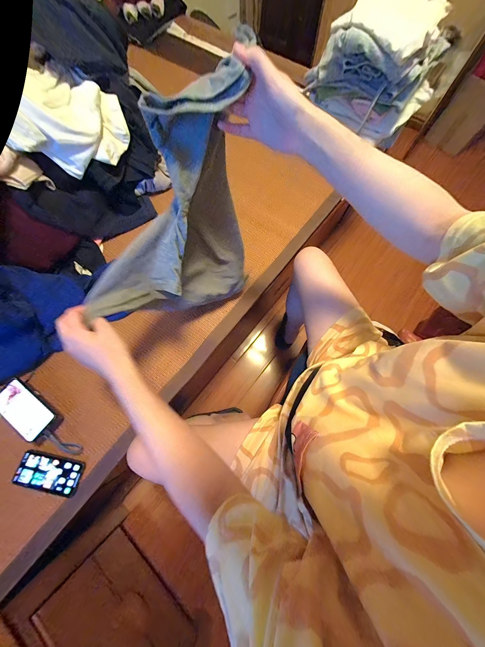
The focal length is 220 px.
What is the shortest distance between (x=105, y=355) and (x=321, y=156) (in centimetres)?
42.8

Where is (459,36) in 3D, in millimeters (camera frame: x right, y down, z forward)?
(1357, -1795, 1348)

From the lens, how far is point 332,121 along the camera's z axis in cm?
27.9

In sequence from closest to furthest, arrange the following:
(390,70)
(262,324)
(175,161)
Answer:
(175,161) < (390,70) < (262,324)

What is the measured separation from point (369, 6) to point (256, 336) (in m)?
1.319

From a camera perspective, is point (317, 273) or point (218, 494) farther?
point (317, 273)

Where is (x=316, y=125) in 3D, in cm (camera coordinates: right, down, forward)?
(9.6, -25.6, 27.8)

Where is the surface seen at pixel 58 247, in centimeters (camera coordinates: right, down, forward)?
(-54.9, -22.6, 64.4)

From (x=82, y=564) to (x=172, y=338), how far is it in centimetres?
67.5

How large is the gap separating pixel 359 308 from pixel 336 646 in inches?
20.18

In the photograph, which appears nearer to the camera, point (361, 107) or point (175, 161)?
point (175, 161)

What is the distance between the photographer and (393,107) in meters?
0.583

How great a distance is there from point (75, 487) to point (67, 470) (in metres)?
0.042

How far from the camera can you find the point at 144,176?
2.342 ft

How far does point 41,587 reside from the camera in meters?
0.517

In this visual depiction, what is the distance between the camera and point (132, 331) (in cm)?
63.8

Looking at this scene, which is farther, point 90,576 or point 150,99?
point 90,576

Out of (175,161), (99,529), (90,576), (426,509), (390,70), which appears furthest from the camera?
(99,529)

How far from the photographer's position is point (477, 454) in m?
0.172

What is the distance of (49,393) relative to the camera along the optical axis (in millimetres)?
585

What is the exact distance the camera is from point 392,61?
50.3cm

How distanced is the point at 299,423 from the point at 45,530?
0.848 m

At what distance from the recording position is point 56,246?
2.100 ft
